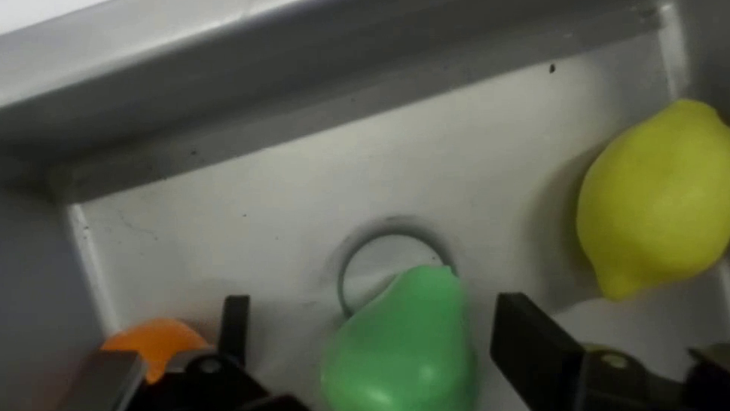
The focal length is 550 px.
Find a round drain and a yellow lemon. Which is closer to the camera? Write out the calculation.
Round drain: pixel (379, 270), depth ~ 17.1 cm
Yellow lemon: pixel (664, 202), depth ~ 13.3 cm
Depths: 13.3 < 17.1
Closer: yellow lemon
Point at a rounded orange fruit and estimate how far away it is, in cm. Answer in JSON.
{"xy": [156, 342], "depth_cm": 15.9}
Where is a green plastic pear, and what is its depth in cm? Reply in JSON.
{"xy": [406, 364], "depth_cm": 13.7}
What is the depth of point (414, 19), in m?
0.14
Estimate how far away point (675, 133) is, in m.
0.14
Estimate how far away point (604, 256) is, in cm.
14.4
